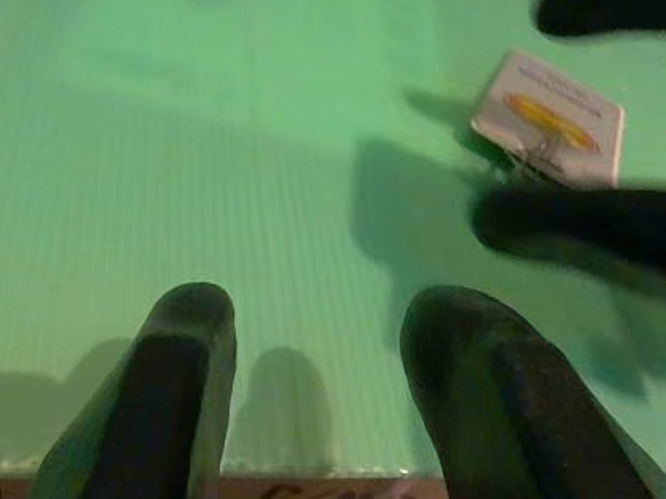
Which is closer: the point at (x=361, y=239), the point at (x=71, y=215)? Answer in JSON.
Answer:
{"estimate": "point at (x=71, y=215)"}
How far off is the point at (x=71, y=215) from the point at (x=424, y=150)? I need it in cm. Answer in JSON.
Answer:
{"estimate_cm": 10.5}
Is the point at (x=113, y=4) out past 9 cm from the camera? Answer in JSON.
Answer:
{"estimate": true}
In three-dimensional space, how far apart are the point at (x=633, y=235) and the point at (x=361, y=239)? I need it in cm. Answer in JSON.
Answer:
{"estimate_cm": 6.3}
